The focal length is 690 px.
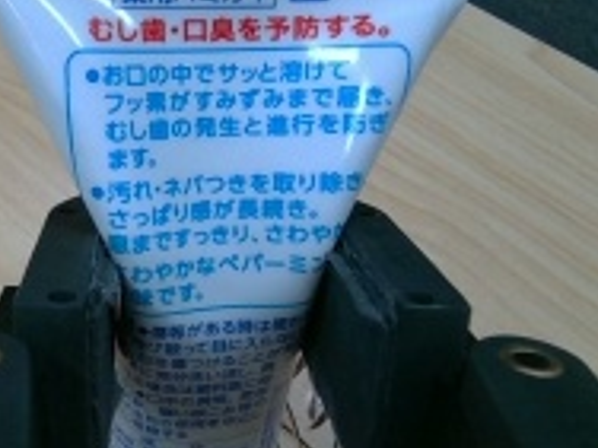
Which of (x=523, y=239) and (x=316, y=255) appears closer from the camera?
(x=316, y=255)

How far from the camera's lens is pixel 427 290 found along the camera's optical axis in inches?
3.19

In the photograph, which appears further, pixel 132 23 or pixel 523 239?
pixel 523 239

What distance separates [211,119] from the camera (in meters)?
0.080

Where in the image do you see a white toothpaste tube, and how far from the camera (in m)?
(230,84), 0.079 m

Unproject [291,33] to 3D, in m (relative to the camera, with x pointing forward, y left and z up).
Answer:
(0.079, 0.001, 0.021)

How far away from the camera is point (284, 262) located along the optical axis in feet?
0.288

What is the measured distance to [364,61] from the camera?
83 millimetres

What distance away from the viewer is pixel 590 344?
25.3 centimetres

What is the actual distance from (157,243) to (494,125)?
0.243m

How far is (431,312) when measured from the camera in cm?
7.8

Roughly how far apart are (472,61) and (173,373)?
0.870 feet

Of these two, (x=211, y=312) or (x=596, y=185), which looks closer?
(x=211, y=312)

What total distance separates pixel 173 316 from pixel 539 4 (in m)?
1.461

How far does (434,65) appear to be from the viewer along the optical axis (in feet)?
1.039

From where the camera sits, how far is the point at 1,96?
266 mm

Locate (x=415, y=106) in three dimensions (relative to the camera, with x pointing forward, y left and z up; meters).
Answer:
(0.301, -0.046, 0.049)
